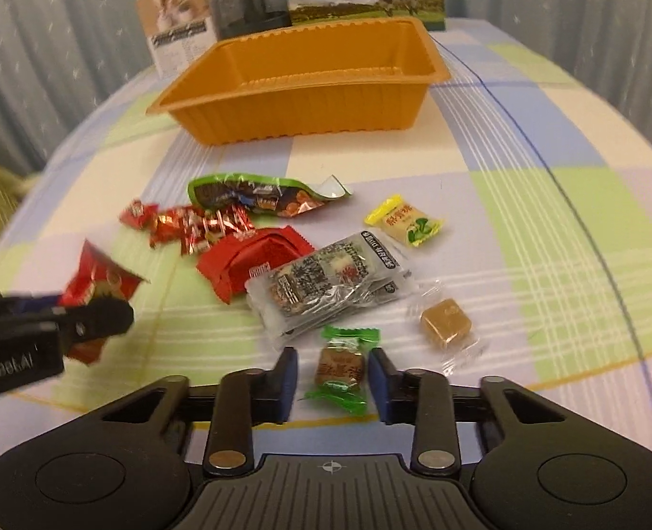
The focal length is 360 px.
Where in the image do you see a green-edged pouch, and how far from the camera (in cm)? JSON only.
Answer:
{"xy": [261, 194], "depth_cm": 23.8}

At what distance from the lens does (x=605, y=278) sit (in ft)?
0.58

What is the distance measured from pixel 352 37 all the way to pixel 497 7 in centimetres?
55.5

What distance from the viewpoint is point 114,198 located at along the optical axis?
318 mm

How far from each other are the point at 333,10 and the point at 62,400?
2.148ft

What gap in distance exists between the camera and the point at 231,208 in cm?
24.6

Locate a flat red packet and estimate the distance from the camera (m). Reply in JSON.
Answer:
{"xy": [256, 261], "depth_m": 0.204}

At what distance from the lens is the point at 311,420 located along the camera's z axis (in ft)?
0.52

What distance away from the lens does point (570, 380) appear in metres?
0.14

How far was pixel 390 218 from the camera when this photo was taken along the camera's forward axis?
22.0 centimetres

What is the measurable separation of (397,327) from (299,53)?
0.38 meters

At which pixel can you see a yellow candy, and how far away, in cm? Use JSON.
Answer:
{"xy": [404, 220], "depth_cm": 21.6}

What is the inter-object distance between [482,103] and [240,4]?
17.85 inches

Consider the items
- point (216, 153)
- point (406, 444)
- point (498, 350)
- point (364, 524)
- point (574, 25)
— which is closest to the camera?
point (364, 524)

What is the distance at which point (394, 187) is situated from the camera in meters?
0.26

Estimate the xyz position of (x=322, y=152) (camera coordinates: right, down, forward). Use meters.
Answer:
(-0.003, -0.098, 0.301)

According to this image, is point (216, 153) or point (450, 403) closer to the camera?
point (450, 403)

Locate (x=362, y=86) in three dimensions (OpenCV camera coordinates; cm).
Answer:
(2.9, -14.2, 25.8)

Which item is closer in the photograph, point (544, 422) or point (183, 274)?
point (544, 422)

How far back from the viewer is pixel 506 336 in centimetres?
16.8

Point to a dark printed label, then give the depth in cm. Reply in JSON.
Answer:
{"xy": [328, 285], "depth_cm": 18.1}

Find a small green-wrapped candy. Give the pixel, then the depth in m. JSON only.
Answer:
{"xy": [340, 371], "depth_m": 0.159}
